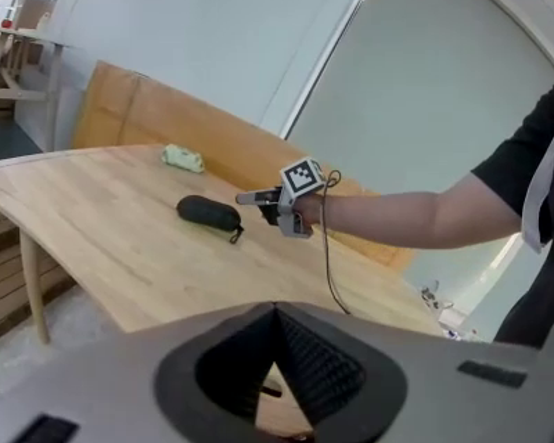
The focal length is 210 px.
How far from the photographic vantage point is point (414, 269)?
1.17m

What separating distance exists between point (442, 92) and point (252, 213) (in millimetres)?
1173

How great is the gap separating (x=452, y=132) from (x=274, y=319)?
4.394 feet

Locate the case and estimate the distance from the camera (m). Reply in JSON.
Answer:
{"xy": [209, 212], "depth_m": 0.491}

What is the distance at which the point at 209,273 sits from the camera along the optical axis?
0.39m

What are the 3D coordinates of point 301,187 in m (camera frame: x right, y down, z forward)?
(0.049, -0.068, 0.410)

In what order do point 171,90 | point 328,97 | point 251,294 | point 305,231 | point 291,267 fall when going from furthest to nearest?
1. point 328,97
2. point 171,90
3. point 291,267
4. point 305,231
5. point 251,294

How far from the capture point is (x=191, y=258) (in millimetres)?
401

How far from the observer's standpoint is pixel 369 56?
2.702 feet

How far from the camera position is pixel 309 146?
1.02 m

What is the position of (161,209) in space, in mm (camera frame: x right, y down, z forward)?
(-285, -26, 473)

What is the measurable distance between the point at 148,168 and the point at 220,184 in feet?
0.92

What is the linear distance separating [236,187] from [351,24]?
3.393 ft

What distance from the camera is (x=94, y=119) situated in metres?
0.84

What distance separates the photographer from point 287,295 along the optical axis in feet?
1.48

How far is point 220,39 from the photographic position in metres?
0.73

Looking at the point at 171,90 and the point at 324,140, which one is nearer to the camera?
the point at 171,90

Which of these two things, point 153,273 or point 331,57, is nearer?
point 153,273
